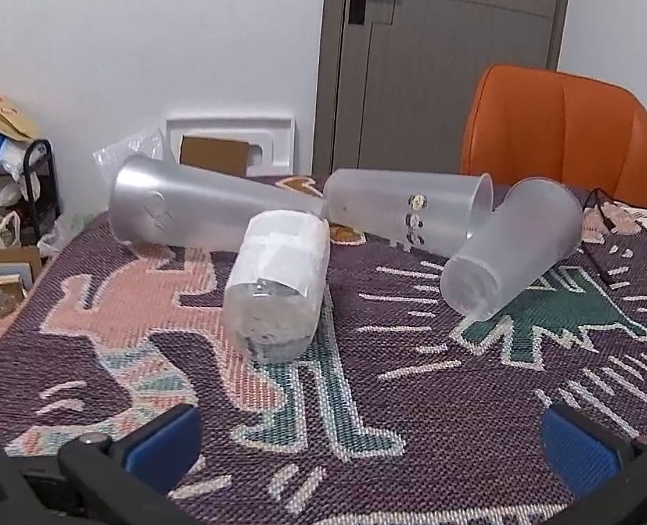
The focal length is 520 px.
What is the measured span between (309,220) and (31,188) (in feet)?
5.244

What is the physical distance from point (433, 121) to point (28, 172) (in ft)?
4.642

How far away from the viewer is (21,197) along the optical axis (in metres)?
1.592

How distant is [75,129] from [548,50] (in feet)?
5.643

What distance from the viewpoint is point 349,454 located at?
0.263m

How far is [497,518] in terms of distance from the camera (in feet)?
0.733

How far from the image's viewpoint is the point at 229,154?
5.602 ft

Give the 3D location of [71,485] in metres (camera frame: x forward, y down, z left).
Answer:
(0.082, 0.040, 0.048)

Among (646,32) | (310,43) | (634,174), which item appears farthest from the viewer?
(310,43)

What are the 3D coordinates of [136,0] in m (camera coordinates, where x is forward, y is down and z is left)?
(1.492, -0.874, 0.642)

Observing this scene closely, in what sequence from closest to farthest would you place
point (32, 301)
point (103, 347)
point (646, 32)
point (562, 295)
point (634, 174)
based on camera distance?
point (103, 347), point (32, 301), point (562, 295), point (634, 174), point (646, 32)

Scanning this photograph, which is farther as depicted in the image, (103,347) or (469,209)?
(469,209)

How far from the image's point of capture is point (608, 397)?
301mm

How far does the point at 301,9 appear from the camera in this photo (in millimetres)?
1555

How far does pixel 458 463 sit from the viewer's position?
0.258 metres

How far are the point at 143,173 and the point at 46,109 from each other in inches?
61.23

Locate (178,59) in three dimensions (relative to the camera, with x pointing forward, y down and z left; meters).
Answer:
(1.604, -0.683, 0.498)

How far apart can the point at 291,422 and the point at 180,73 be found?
1599mm

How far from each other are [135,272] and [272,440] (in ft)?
0.709

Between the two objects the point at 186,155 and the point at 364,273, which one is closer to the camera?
the point at 364,273

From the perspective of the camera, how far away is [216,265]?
0.435 metres

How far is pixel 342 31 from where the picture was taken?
1.588 metres

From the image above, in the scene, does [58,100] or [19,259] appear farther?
[58,100]
